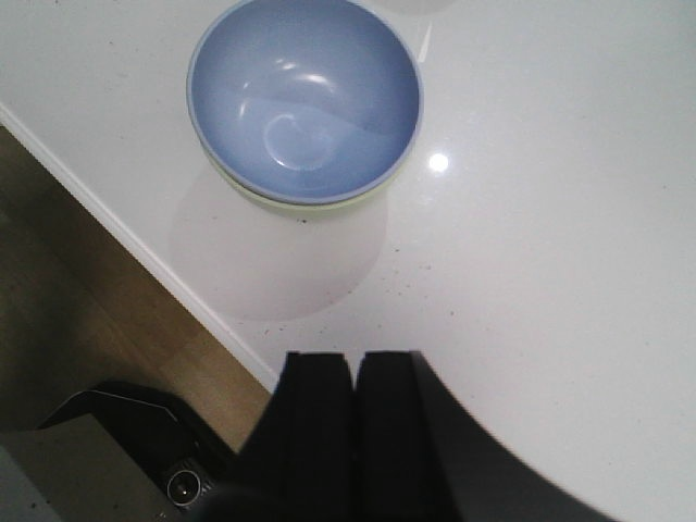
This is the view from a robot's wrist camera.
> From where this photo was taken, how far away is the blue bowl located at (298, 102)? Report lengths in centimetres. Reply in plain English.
Around 36.7cm.
